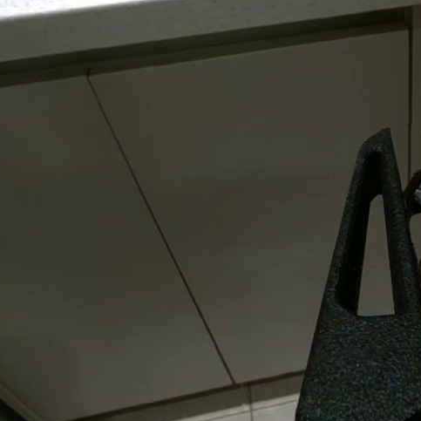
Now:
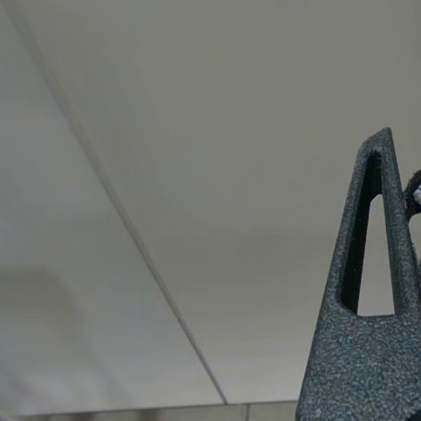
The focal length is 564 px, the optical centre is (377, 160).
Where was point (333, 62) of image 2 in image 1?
[314, 105]
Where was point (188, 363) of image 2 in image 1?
[204, 350]
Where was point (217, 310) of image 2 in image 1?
[229, 300]
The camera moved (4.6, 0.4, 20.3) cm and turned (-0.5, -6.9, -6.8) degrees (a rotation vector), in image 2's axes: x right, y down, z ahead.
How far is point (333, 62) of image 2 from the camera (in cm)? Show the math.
Same point in image 1: (314, 105)
Lens distortion: small
Corrected for the turn = (314, 105) rotated by (0.5, 6.9, 6.8) degrees = (389, 97)
Disparity in x = 389 - 333 = 56 px
Pixels from centre = 389 - 377 = 12 px
Depth = (focal length × move right - pixels from centre × move ahead) / disparity = (564 × 4.6 - 12 × 20.3) / 56 = (2594.4 - 243.6) / 56 = 2350.8 / 56 = 42.0 cm
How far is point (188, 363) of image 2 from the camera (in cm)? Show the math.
Same point in image 1: (204, 350)
Lens distortion: small
Corrected for the turn = (204, 350) rotated by (0.5, 6.9, 6.8) degrees = (256, 322)
Disparity in x = 256 - 188 = 68 px
Pixels from centre = 256 - 377 = -121 px
Depth = (focal length × move right - pixels from centre × move ahead) / disparity = (564 × 4.6 - (-121) × 20.3) / 68 = (2594.4 - (-2456.3)) / 68 = 5050.7 / 68 = 74.3 cm
